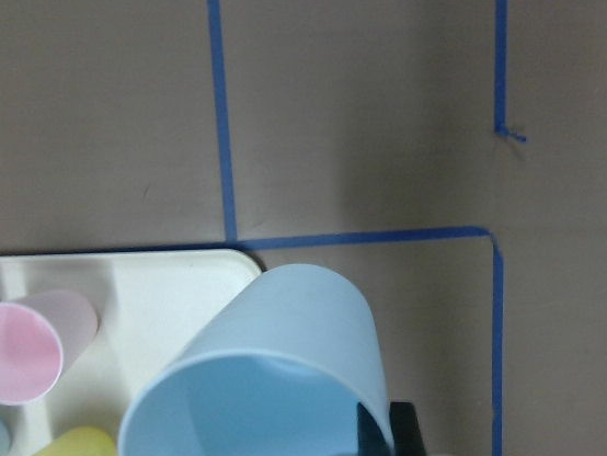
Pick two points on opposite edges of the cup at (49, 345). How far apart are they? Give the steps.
True span: about 7.9 cm
Opposite edges: (49, 292), (49, 390)
Span in pixels = 390 - 292 = 98 px
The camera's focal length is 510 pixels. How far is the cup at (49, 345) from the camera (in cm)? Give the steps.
Distance = focal length * true span / span in pixels = 510 * 7.9 / 98 = 41.1 cm
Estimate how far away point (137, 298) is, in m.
0.451
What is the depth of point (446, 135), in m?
0.445
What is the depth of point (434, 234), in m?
0.459
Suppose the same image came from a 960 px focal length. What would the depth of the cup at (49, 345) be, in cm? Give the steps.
Distance = focal length * true span / span in pixels = 960 * 7.9 / 98 = 77.4 cm
